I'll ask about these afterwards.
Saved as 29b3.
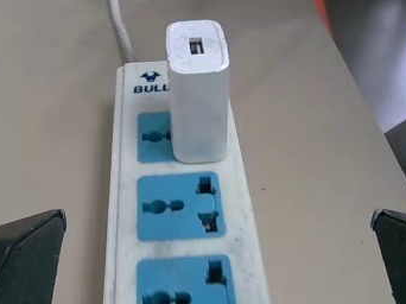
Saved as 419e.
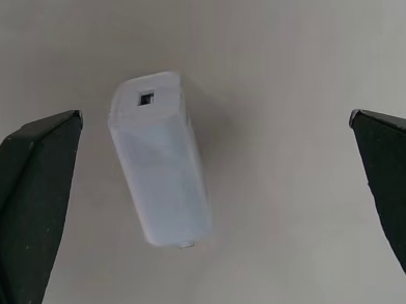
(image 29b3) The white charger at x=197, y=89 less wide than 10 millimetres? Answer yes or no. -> no
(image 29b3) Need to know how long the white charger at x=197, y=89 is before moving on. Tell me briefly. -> The longest visible dimension of the white charger at x=197, y=89 is 56 millimetres.
